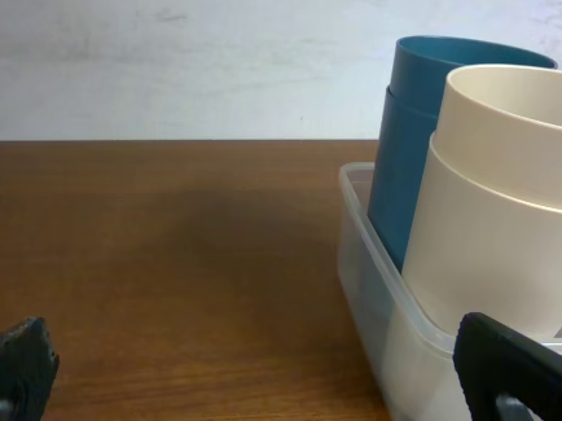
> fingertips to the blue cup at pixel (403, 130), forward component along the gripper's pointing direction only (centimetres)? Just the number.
18.1
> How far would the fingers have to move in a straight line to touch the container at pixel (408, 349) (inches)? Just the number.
6.3
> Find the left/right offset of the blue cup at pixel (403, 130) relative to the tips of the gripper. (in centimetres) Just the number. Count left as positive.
-9.1
